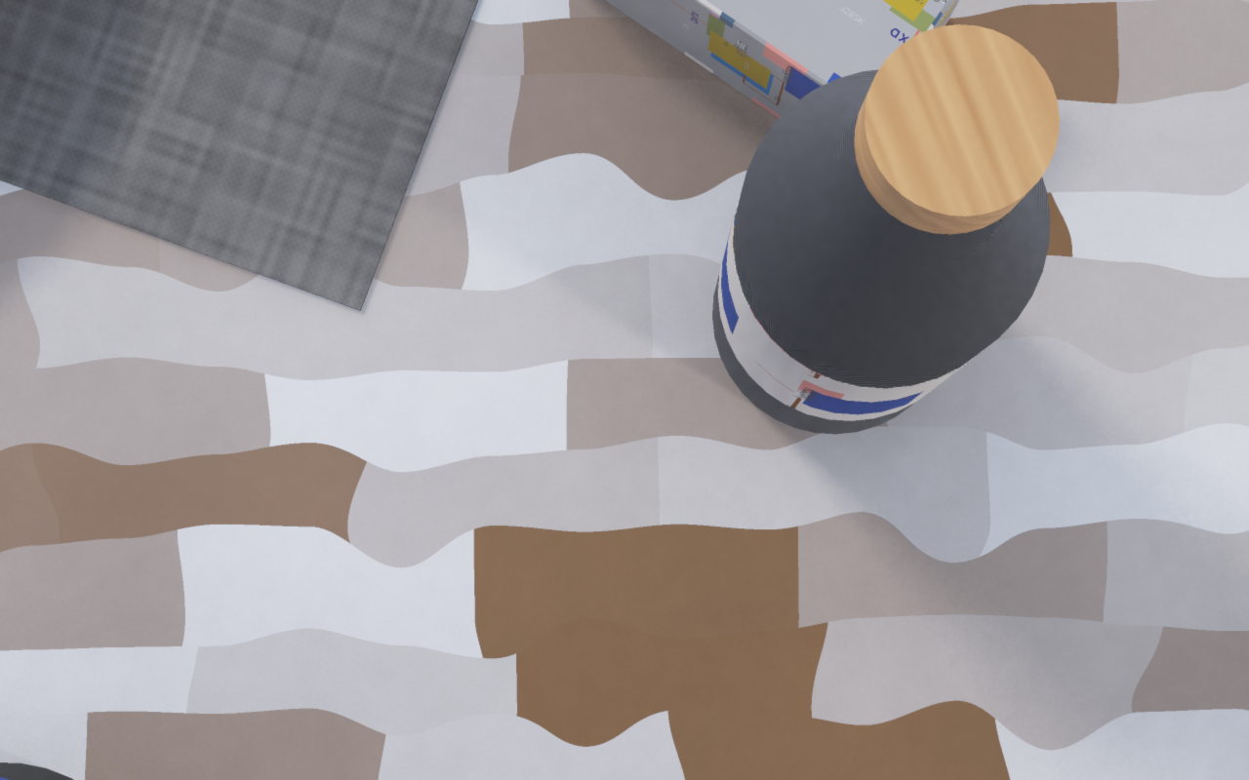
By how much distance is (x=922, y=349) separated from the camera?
450mm

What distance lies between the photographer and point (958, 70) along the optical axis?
0.371 m

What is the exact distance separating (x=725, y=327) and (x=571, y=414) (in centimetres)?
6.1

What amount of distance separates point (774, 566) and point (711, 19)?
136 mm

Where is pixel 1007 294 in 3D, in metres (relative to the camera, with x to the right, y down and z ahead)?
(0.071, -0.018, 0.448)

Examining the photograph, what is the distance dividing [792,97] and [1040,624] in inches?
5.64

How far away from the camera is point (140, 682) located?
23.27 inches

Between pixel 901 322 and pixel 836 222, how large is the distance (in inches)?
1.05

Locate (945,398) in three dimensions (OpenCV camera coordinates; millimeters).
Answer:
(80, 2, 598)

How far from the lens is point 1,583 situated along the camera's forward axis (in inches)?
23.36

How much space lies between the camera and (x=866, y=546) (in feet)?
1.950

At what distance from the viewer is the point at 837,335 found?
17.72 inches

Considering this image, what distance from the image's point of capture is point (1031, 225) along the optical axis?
1.459 ft

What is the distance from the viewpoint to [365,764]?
1.933 ft

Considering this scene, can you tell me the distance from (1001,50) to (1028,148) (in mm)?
16

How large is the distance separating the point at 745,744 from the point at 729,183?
0.139m

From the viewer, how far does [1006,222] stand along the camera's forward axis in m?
0.426

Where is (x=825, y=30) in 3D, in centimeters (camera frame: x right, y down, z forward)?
(4.6, -8.2, 54.7)
